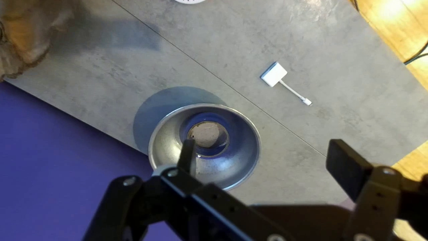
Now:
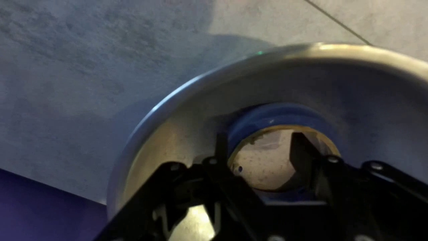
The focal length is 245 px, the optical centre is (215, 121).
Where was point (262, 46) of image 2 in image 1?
[204, 92]
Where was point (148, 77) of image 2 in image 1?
[161, 97]
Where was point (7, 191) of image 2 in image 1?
[92, 135]
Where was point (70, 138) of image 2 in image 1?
[124, 116]
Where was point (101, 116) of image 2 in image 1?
[139, 109]
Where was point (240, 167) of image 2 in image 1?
[193, 136]
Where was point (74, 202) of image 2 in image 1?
[118, 144]
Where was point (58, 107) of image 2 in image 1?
[123, 103]
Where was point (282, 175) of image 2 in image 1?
[210, 141]
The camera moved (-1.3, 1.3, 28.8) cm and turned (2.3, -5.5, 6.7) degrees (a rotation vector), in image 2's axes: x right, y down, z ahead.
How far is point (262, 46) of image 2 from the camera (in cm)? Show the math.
Same point in image 1: (204, 92)
Lens distortion: small
Without the rotation = (204, 92) rotated by (-2.3, 5.5, -6.7) degrees = (225, 102)
Shift in y = 102 - 46 = 56 px
Pixels from centre = 102 - 121 = -19 px
Depth = (focal length · move down - pixels from centre · move ahead) / shift = (245 · 1.3 - (-19) · 28.8) / 56 = (318.5 - (-547.2)) / 56 = 865.7 / 56 = 15.5 cm
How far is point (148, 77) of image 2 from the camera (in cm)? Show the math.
Same point in image 1: (161, 97)
Lens distortion: small
Without the rotation = (161, 97) rotated by (-2.3, 5.5, -6.7) degrees = (183, 112)
Shift in x = 183 - 148 = 35 px
Pixels from centre = 183 - 215 = -32 px
Depth = (focal length · move right - pixels from centre · move ahead) / shift = (245 · (-1.3) - (-32) · 28.8) / 35 = (-318.5 - (-921.6)) / 35 = 603.1 / 35 = 17.2 cm
